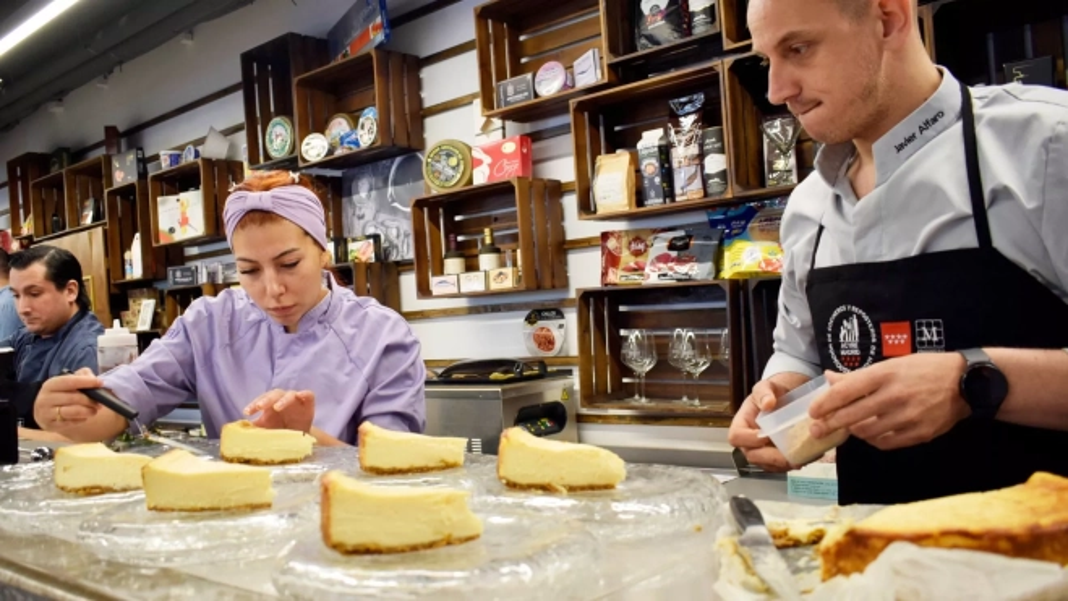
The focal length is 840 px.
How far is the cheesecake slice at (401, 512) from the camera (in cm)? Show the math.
Endpoints: (320, 522), (482, 522)
Actual size ~ 16.1 cm
Apparent size = 482 - 320 = 162 px
Distance = focal length * actual size / apparent size = 840 * 16.1 / 162 = 83.5 cm
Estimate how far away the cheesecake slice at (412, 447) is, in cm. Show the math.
Endpoints: (358, 445), (463, 462)
Actual size ~ 16.8 cm
Apparent size = sqrt((463 - 358)**2 + (462 - 445)**2) = 106 px
Distance = focal length * actual size / apparent size = 840 * 16.8 / 106 = 133.1 cm
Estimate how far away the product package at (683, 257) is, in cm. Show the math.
Endpoints: (648, 253), (719, 253)
Actual size ~ 28.0 cm
Apparent size = 719 - 648 = 71 px
Distance = focal length * actual size / apparent size = 840 * 28.0 / 71 = 331.3 cm
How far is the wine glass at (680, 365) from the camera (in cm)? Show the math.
Endpoints: (679, 328), (681, 401)
Actual size ~ 28.4 cm
Apparent size = sqrt((681 - 679)**2 + (401 - 328)**2) = 73 px
Distance = focal length * actual size / apparent size = 840 * 28.4 / 73 = 326.8 cm
